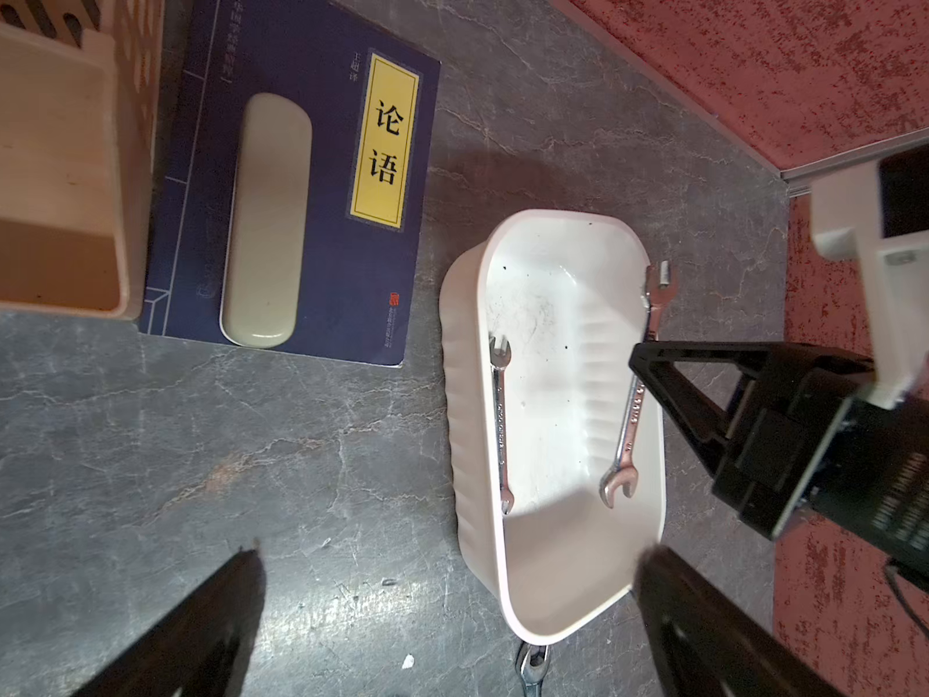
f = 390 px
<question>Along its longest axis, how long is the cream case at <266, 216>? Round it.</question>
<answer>Physically, the cream case at <266, 216> is about 11 centimetres in length.</answer>
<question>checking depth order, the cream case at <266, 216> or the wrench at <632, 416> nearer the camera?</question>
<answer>Comparing the cream case at <266, 216> and the wrench at <632, 416>, the smaller distance from the camera belongs to the cream case.</answer>
